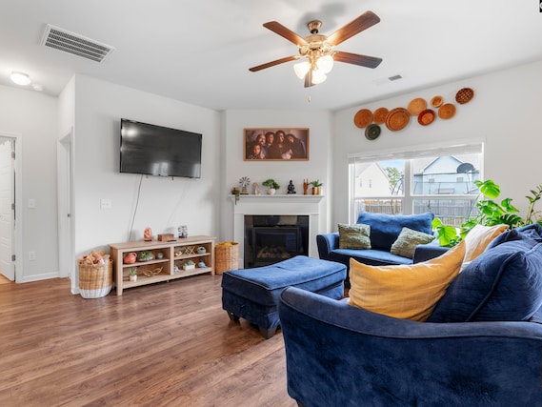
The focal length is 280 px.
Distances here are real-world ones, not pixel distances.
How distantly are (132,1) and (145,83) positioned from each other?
1559 millimetres

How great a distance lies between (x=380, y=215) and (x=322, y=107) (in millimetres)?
1906

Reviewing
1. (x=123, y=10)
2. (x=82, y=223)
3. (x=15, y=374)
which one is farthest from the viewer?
(x=82, y=223)

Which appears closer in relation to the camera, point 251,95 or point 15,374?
point 15,374

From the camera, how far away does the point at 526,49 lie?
9.38 ft

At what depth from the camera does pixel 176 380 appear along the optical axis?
169cm

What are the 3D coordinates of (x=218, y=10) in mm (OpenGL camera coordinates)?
(-409, 1491, -2169)

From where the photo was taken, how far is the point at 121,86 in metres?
3.53

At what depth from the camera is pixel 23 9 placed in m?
2.09

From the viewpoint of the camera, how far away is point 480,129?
3.47 metres

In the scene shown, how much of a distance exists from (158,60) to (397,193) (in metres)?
3.60

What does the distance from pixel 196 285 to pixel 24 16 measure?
10.2ft

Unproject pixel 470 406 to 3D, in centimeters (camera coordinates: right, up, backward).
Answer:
(61, -62, -90)

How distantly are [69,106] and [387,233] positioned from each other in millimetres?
4281

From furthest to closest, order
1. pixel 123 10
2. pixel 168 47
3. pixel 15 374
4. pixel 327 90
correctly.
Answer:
pixel 327 90 > pixel 168 47 > pixel 123 10 > pixel 15 374

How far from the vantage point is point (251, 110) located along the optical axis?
14.8 feet

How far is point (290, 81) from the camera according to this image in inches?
137

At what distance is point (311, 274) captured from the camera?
250 cm

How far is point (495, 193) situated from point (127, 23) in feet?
12.7

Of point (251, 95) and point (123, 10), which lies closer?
point (123, 10)

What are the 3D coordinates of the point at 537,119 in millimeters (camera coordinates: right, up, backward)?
(2822, 889, -3128)

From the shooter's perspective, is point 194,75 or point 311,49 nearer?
point 311,49

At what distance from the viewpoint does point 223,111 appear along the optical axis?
4581 mm
